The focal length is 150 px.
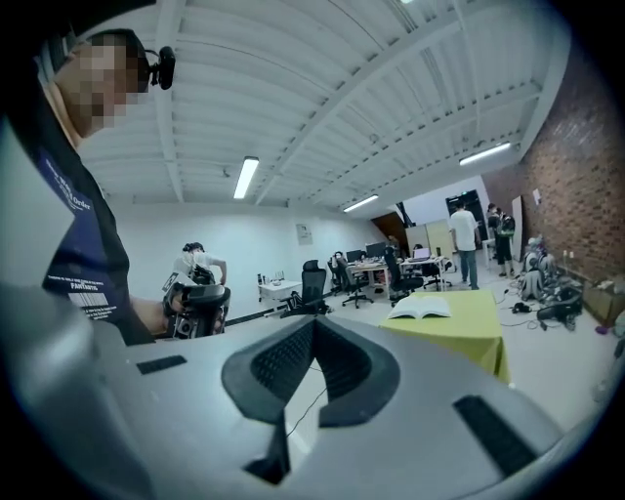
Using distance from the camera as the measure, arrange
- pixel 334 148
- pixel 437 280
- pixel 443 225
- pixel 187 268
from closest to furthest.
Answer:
pixel 187 268
pixel 334 148
pixel 437 280
pixel 443 225

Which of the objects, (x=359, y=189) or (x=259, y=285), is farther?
(x=359, y=189)

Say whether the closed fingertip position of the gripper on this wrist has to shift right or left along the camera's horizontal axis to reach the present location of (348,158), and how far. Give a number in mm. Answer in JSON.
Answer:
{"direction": "right", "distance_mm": 688}

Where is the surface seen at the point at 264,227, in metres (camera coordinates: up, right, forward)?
(0.449, -1.232, 3.561)

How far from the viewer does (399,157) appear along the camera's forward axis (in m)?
2.602

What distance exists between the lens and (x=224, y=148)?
179.0 centimetres

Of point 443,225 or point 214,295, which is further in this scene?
point 443,225

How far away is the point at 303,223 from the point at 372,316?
116.84 inches

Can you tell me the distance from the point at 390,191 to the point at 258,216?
3945 mm

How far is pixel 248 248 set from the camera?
3245mm

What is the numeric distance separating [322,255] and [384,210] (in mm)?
3344

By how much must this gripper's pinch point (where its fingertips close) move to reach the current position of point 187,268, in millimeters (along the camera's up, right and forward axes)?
(-197, -1351, 1177)

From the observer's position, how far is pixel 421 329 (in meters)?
0.551

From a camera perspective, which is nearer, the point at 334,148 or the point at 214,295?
the point at 214,295

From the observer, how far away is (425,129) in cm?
167.2

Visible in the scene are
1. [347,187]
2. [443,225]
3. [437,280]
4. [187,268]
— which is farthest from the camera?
[443,225]

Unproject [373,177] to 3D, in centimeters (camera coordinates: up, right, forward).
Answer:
(174.5, 155.2, 343.1)

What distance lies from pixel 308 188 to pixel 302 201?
0.677 metres

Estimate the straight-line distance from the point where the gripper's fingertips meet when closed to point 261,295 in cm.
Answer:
351.2

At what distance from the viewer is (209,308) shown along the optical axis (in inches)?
9.15

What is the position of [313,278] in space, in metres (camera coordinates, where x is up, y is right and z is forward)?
(-0.505, 0.011, 2.148)

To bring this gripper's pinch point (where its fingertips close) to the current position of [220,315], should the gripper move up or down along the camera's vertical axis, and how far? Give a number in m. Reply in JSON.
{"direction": "down", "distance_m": 0.093}

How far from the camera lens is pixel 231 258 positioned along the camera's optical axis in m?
2.993

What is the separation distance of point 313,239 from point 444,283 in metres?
3.515

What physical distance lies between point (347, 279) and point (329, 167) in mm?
2407

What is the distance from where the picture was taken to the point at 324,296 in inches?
162.33

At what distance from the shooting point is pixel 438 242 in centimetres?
483.2
